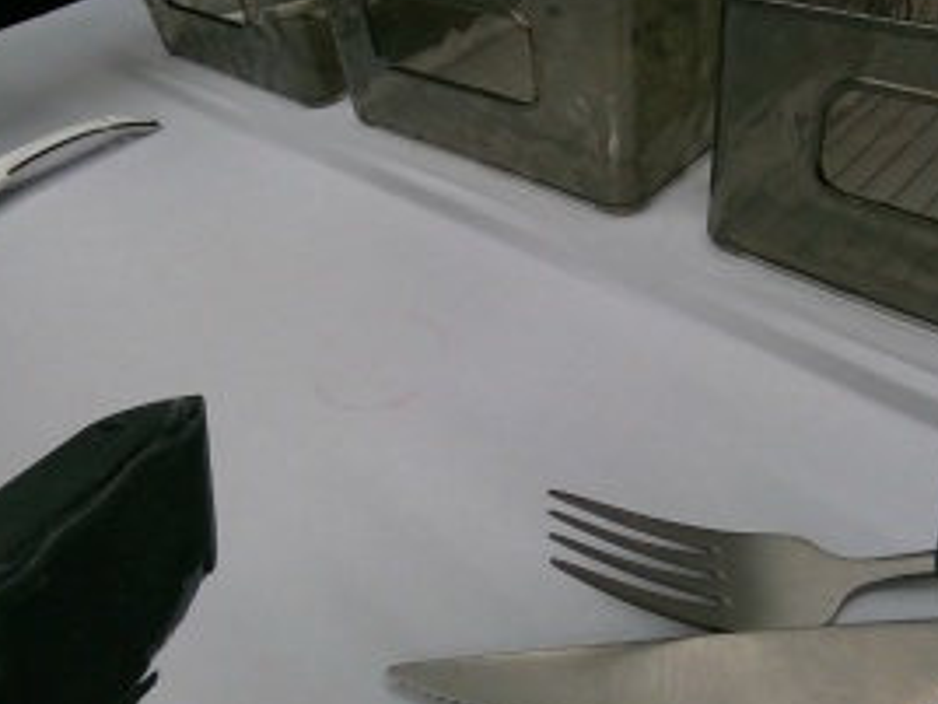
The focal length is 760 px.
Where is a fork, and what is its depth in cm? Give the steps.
Pixel: (750, 583)
Opposite edges: (725, 628), (741, 534)
Size in the image = √((741 - 725)² + (628 - 534)²) = 95 px
Physical size ≈ 2.1 cm
Distance = focal length · physical size / size in the image = 760 · 2.1 / 95 = 16.8 cm
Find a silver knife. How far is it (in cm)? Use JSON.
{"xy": [855, 681], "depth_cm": 13.9}
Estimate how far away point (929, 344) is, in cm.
19.5
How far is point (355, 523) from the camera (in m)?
0.184
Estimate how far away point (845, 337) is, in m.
0.201
